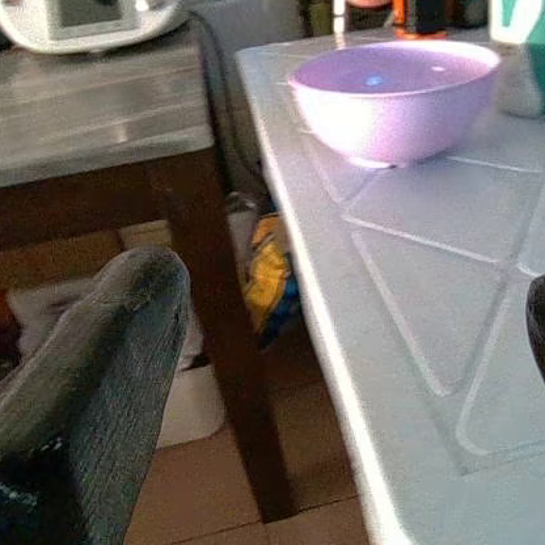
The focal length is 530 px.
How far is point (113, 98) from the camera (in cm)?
60.8
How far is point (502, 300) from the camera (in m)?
0.241
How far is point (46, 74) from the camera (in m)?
0.747
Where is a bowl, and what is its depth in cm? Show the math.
Pixel: (388, 104)
Edges: (301, 114), (491, 92)
Size in pixels = sqrt((491 - 301)^2 + (114 - 92)^2) = 191 px
Actual size ≈ 12.4 cm
Distance = focal length * actual size / size in pixels = 530 * 12.4 / 191 = 34.4 cm
